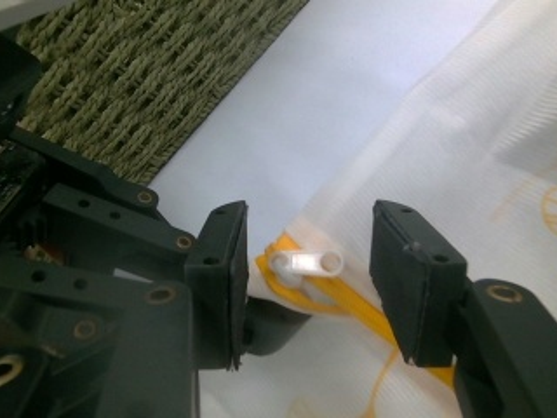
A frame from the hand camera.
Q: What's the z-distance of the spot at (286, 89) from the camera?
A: approximately 0.217 meters
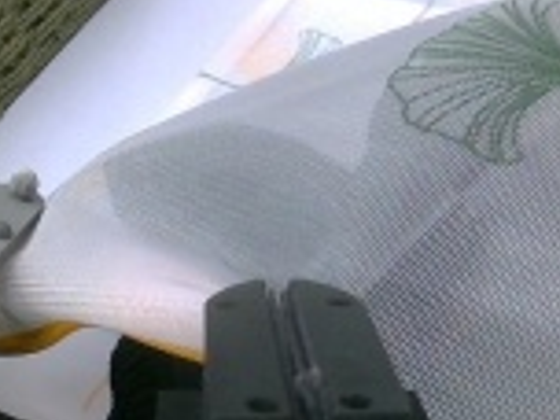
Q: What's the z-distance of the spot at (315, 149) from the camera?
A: approximately 0.182 meters
